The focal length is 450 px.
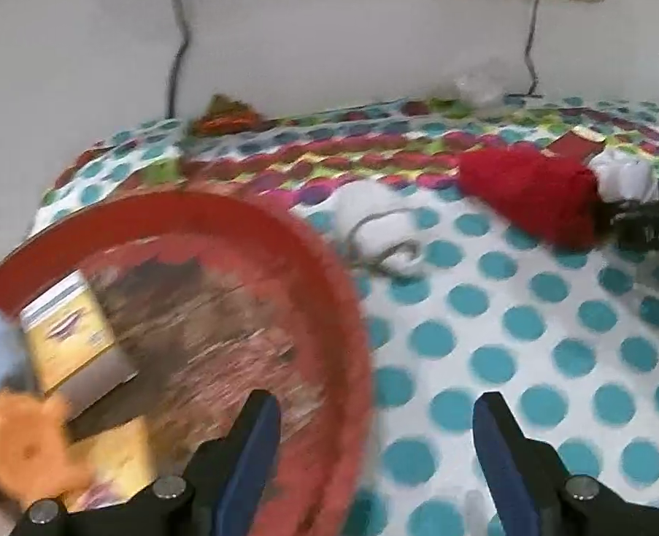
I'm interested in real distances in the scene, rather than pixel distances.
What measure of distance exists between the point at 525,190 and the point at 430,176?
0.09m

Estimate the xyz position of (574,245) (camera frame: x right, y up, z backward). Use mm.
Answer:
(140, 14, -230)

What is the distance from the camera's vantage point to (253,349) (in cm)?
21.8

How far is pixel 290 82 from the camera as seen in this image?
384mm

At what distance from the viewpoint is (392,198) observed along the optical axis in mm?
243

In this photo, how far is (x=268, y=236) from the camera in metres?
0.25

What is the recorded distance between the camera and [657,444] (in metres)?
0.14

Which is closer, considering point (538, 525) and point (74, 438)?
point (538, 525)

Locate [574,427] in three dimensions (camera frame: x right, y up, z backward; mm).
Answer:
(103, -68, -162)

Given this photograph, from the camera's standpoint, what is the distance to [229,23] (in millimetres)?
344

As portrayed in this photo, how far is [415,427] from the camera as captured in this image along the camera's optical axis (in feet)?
0.58

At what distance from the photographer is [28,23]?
322mm

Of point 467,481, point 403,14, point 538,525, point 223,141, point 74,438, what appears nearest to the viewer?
point 538,525

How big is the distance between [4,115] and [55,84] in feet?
0.30

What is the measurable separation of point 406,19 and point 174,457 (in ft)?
1.18

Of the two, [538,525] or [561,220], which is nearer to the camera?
[538,525]

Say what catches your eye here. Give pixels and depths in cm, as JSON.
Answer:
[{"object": "round red tray", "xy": [338, 286], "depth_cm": 19.2}, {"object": "orange toy", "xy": [31, 443], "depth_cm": 13.4}, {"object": "white wall", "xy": [310, 17], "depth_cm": 33.9}, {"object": "dotted cloth", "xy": [563, 344], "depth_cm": 19.2}]

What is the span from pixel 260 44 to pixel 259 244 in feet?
0.68
